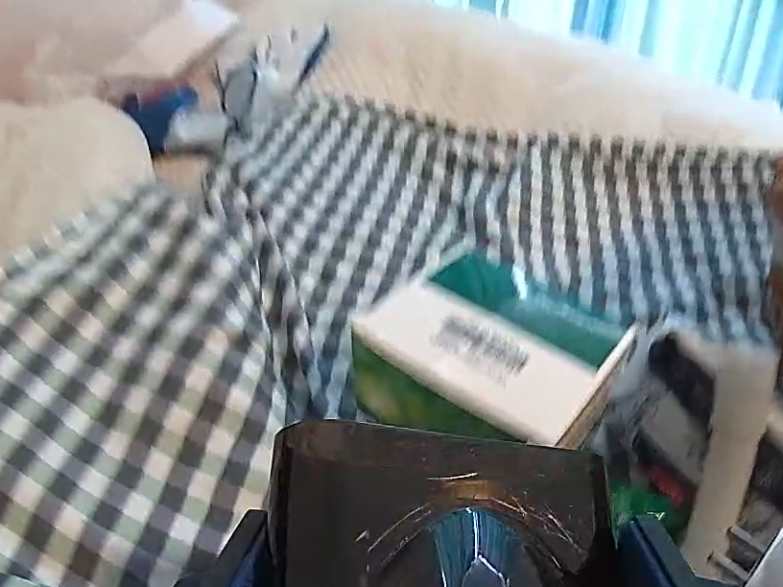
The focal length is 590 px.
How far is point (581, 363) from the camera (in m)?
0.22
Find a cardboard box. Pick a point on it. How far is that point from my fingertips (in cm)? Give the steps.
Where the fingertips would meet: pixel (447, 524), depth: about 13.1 cm
Cardboard box: pixel (470, 347), depth: about 21.9 cm
Ahead = object depth - fingertip depth = 21.9 - 13.1 = 8.8 cm
Right of the fingertips: about 0.8 cm
Down from the fingertips: about -4.3 cm
Total distance = sqrt(ahead^2 + right^2 + down^2) = sqrt(8.8^2 + 0.8^2 + (-4.3)^2) = 9.8 cm
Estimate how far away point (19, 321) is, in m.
0.19
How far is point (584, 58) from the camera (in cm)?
59.1
